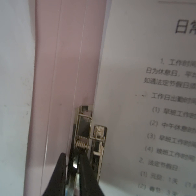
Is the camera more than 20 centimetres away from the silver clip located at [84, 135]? No.
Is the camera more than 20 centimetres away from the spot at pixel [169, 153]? No.
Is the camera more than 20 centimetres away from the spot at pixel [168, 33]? No.
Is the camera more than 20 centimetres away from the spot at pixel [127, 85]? No.
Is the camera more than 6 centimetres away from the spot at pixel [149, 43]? Yes.
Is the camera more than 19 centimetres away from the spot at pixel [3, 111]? No.
